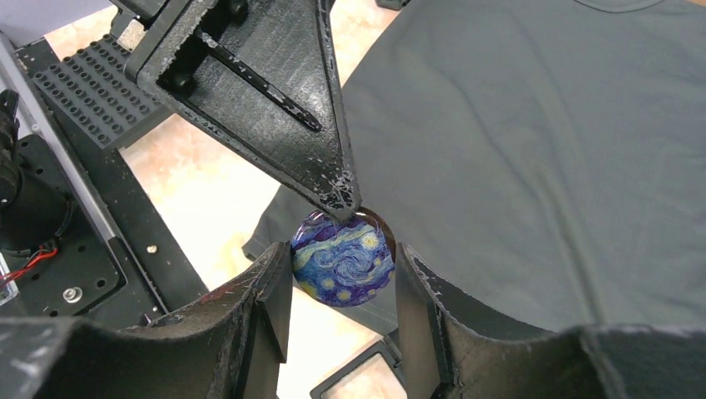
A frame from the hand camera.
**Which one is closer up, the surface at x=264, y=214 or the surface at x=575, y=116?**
surface at x=264, y=214

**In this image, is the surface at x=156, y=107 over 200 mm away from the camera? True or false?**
true

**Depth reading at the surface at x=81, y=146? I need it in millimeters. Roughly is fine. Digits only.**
372

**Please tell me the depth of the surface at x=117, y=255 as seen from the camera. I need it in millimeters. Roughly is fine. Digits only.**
320

